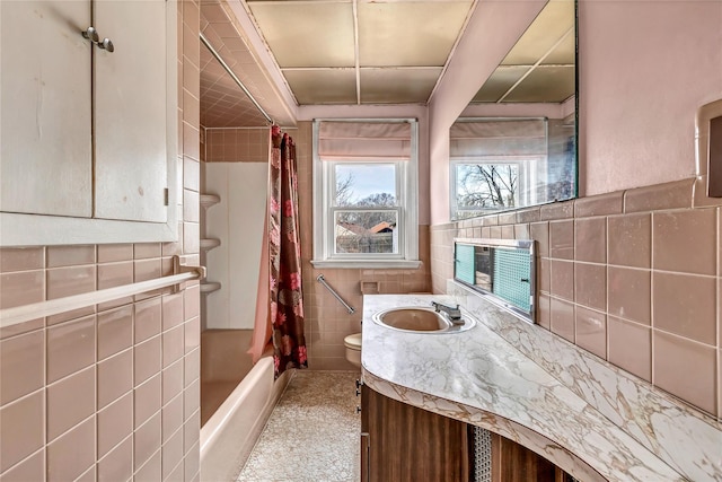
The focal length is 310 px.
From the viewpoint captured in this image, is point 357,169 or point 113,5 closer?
point 113,5

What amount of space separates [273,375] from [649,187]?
2118mm

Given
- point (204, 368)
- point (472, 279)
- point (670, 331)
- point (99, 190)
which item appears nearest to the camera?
point (670, 331)

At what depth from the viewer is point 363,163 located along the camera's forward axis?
2682 mm

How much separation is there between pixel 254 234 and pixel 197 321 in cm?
166

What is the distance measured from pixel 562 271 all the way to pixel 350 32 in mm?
1658

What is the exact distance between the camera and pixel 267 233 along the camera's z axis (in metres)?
2.20

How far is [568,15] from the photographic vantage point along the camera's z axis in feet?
2.84

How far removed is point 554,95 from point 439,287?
1580 millimetres

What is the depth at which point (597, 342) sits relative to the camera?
72 cm

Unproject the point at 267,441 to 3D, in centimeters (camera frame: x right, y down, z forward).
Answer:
(-53, 115, 178)

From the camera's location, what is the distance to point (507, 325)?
3.77 ft

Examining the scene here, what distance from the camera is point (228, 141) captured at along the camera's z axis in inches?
107

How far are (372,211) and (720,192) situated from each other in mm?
2320

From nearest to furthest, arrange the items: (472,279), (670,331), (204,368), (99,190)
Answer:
(670,331) < (99,190) < (472,279) < (204,368)

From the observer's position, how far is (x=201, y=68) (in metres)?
1.78

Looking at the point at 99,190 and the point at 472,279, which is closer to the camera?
the point at 99,190

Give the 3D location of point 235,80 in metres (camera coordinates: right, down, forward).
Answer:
(-0.78, -0.99, 1.92)

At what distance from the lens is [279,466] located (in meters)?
1.60

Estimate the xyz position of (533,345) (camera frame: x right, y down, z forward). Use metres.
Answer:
(0.55, 0.33, 0.98)

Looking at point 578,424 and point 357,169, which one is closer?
point 578,424

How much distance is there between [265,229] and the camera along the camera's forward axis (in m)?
2.27

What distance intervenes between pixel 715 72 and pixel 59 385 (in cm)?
129
